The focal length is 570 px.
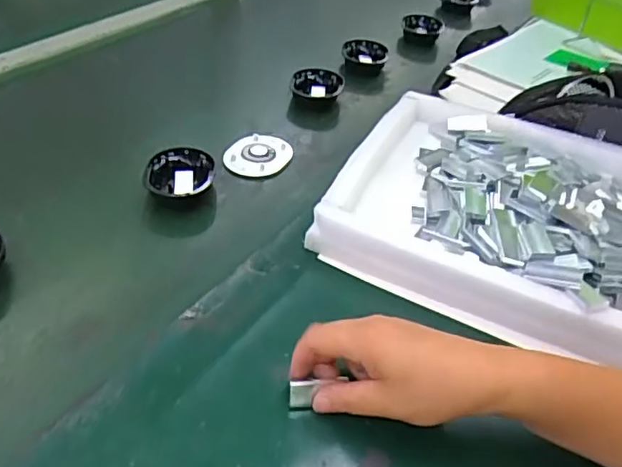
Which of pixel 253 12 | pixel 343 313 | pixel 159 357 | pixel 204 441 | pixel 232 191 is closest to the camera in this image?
pixel 204 441

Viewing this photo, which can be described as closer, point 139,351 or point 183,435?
point 183,435

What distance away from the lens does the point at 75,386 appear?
0.404 m

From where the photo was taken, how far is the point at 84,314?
46.5cm

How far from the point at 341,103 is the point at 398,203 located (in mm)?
259

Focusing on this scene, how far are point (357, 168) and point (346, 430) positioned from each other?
0.277 m

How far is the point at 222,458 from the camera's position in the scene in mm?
373

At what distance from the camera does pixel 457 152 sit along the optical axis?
0.635 meters

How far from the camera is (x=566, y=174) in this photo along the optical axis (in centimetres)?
61.8

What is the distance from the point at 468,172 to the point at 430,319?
180 millimetres

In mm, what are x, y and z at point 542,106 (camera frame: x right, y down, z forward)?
(264, -145, 672)

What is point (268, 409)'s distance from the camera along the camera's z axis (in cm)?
40.9

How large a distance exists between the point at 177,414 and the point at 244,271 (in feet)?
0.480

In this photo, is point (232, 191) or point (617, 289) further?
point (232, 191)

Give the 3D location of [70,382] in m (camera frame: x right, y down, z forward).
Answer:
(-0.175, 0.108, 0.407)

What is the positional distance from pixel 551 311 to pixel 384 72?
0.497m

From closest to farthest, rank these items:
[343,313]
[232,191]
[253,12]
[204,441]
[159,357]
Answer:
1. [204,441]
2. [159,357]
3. [343,313]
4. [232,191]
5. [253,12]

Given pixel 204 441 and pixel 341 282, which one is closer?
pixel 204 441

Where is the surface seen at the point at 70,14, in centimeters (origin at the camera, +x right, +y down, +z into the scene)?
(-61.3, -55.7, 141.8)

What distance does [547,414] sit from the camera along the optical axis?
0.357 meters

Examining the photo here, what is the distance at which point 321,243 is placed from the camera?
20.77 inches

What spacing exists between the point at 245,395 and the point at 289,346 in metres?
0.057

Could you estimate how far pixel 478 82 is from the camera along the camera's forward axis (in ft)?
2.699
